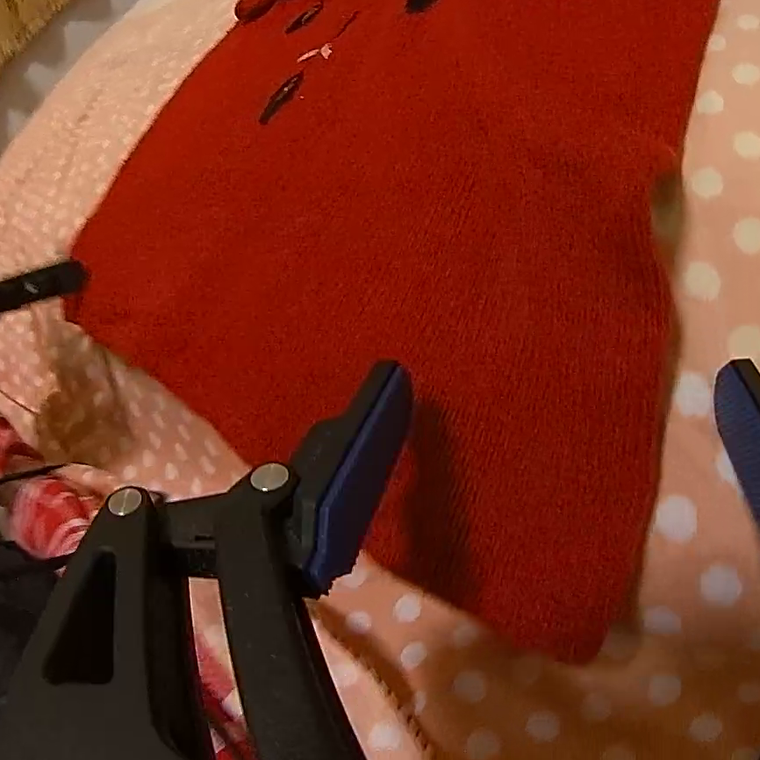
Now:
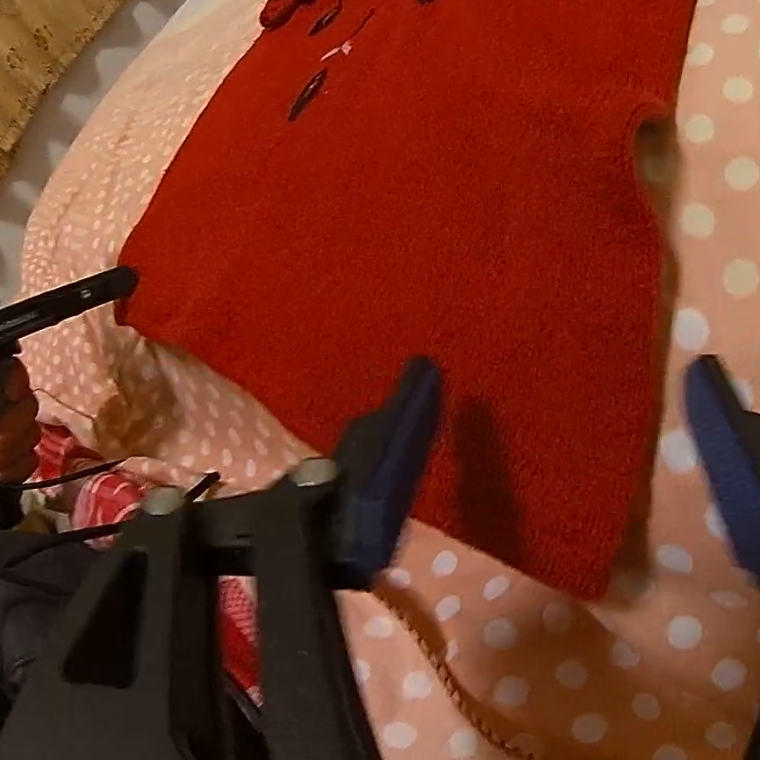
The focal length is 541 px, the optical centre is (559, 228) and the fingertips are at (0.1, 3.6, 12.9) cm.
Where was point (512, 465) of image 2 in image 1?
[496, 523]
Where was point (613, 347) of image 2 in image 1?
[612, 408]
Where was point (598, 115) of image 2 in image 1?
[599, 154]
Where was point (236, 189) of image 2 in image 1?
[200, 189]
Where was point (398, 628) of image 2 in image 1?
[363, 676]
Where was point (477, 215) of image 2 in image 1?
[467, 249]
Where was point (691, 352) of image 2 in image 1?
[692, 417]
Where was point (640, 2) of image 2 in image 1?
[647, 38]
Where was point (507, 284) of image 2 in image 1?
[498, 329]
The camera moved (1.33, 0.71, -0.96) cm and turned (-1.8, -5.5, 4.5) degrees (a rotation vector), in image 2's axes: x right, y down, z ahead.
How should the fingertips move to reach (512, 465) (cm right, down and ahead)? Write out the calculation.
Match in image 1: (496, 523)
Lens distortion: noticeable, but triangulation still works here
Without the rotation = (496, 523) rotated by (1.8, 5.5, -4.5) degrees = (571, 502)
Disparity in x = 571 - 512 = 59 px
Pixels from centre = 571 - 559 = 12 px
Depth = (focal length × move right - pixels from centre × move ahead) / disparity = (541 × 1.33 - 12 × (-0.96)) / 59 = (719.53 - (-11.52)) / 59 = 731.05 / 59 = 12.4 cm
Right of the camera ≈ -1.1 cm
Down from the camera ≈ 5.8 cm
Offset = (right, down, depth) - fingertips = (-1.1, 5.8, 12.4) - (0.1, 3.6, 12.9) = (-1.2, 2.2, -0.5) cm
Would the fingertips close on that exact spot? no
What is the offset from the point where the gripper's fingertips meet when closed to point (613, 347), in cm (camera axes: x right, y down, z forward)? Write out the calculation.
Match in image 1: (612, 408)
Lens distortion: small
Without the rotation = (612, 408) rotated by (1.8, 5.5, -4.5) degrees = (678, 385)
Disparity in x = 678 - 613 = 65 px
Pixels from centre = 678 - 559 = 119 px
Depth = (focal length × move right - pixels from centre × move ahead) / disparity = (541 × 1.33 - 119 × (-0.96)) / 65 = (719.53 - (-114.24)) / 65 = 833.77 / 65 = 12.8 cm
Right of the camera = (x - centre x) × depth / focal length = (613 - 559) × 12.8 / 541 = 1.3 cm
Down from the camera = (y - centre y) × depth / focal length = (347 - 228) × 12.8 / 541 = 2.8 cm
Offset = (right, down, depth) - fingertips = (1.3, 2.8, 12.8) - (0.1, 3.6, 12.9) = (1.2, -0.8, -0.1) cm
Would the fingertips close on that exact spot? yes
